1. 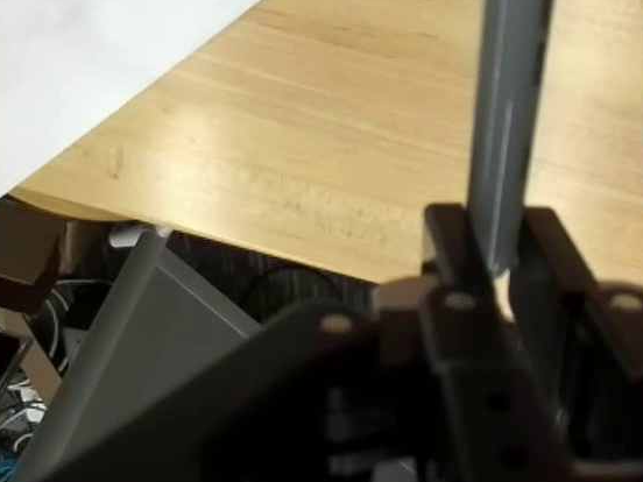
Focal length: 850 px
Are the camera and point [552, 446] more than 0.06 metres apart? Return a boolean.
True
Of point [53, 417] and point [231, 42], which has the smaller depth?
Point [231, 42].
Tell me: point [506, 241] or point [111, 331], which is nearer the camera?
Point [506, 241].
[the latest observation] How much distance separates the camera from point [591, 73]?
Approximately 0.322 metres.
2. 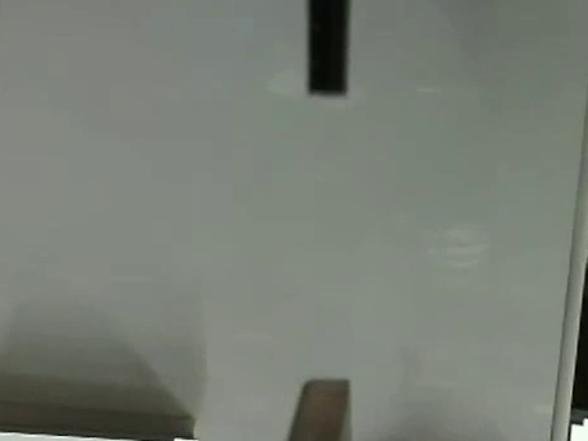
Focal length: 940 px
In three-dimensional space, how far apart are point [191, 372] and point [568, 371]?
Approximately 0.694 metres.
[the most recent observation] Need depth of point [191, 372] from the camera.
Approximately 1.336 metres.
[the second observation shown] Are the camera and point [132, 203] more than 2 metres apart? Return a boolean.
False
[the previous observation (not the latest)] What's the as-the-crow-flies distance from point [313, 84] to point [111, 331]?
Approximately 1.068 metres.
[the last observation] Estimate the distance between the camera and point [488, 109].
Approximately 1.635 metres.
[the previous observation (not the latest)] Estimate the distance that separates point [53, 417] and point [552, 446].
Approximately 1.220 metres.
